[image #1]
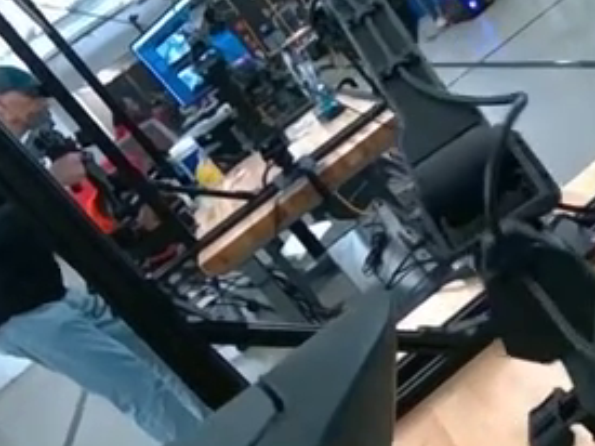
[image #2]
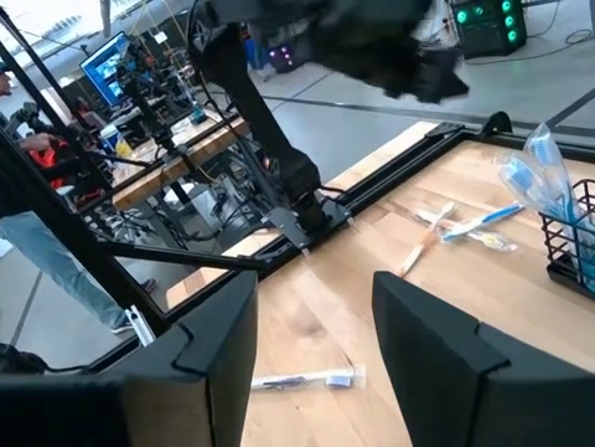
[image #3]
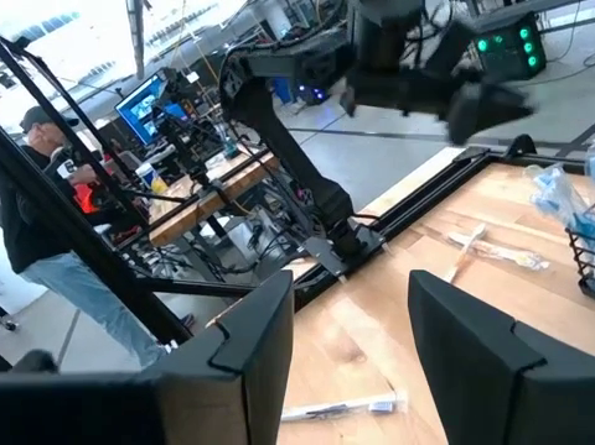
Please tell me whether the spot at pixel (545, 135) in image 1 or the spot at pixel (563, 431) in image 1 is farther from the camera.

The spot at pixel (545, 135) in image 1.

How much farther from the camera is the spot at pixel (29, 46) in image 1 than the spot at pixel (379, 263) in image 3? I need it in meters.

1.25 metres.

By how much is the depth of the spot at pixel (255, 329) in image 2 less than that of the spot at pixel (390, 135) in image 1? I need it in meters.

1.94 metres.

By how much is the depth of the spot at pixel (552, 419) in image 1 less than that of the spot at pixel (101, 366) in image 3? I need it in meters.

2.62 metres.

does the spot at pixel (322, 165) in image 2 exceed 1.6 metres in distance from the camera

Yes.

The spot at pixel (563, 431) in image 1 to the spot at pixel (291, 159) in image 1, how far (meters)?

Approximately 1.80 metres.

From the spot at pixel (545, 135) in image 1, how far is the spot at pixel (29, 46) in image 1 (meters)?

Approximately 2.37 metres.

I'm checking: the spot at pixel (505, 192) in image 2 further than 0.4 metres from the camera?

Yes.

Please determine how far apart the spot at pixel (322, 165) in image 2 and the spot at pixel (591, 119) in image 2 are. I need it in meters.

Approximately 1.72 metres.

